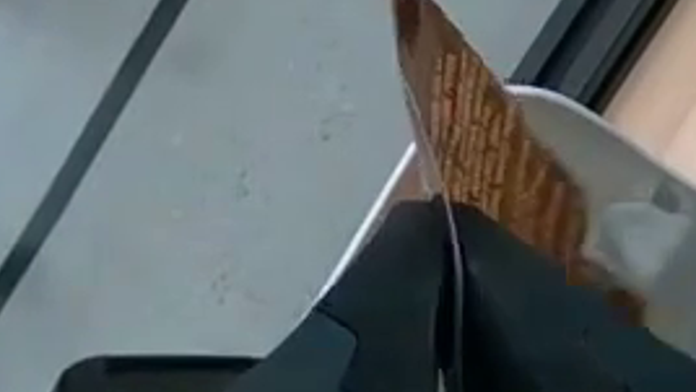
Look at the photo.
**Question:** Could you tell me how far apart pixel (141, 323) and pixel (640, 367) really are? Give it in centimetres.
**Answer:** approximately 148.0 cm

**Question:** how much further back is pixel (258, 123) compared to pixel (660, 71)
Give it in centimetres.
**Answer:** approximately 118.6 cm

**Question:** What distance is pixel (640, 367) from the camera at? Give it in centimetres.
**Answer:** approximately 6.4 cm

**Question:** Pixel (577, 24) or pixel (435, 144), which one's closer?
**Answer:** pixel (435, 144)

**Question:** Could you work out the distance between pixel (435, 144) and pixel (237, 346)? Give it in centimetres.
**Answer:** approximately 127.5 cm

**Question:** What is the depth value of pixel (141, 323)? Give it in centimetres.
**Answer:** approximately 148.2 cm

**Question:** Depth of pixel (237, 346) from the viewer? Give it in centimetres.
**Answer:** approximately 135.4 cm

